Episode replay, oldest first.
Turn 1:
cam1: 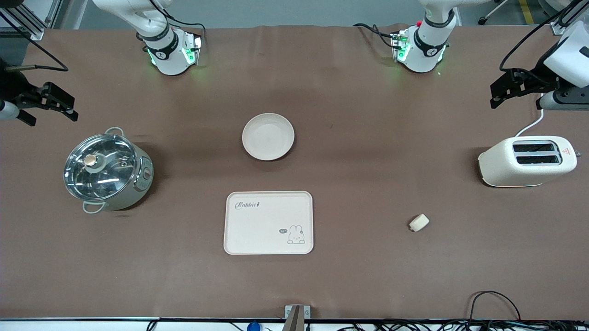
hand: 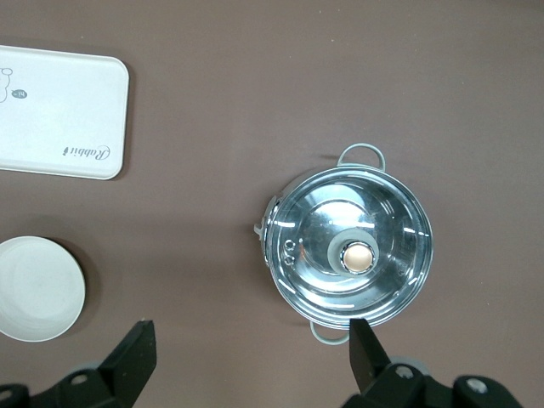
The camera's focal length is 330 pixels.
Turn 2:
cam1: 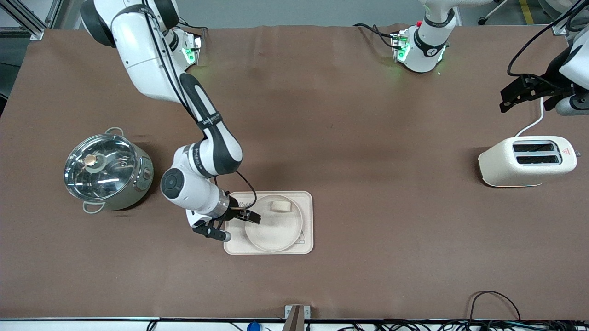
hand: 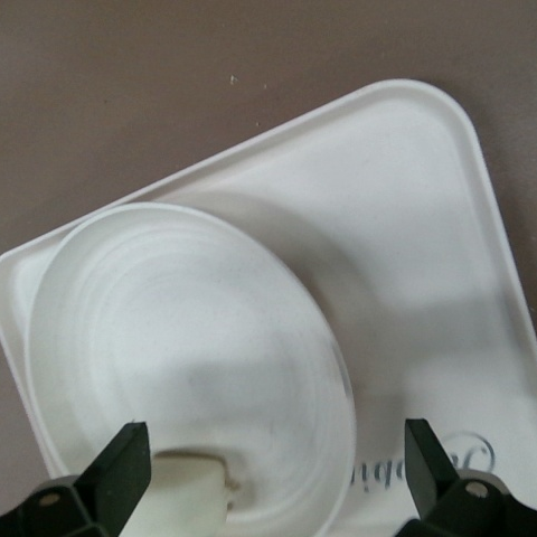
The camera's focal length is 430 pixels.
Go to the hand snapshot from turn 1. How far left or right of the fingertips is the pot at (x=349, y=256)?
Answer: 4.3in to the right, roughly.
